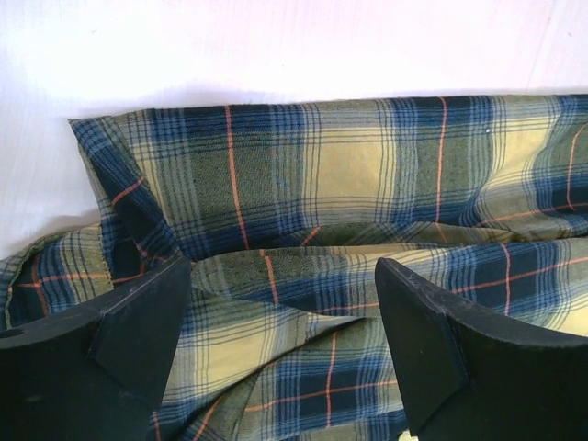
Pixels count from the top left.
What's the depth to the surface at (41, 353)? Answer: 0.065 metres
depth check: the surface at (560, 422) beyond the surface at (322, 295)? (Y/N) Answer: N
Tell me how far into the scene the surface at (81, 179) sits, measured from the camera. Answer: 0.184 metres
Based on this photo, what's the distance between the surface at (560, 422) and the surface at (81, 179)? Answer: 0.207 metres
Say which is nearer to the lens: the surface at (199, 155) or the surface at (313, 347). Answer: the surface at (199, 155)
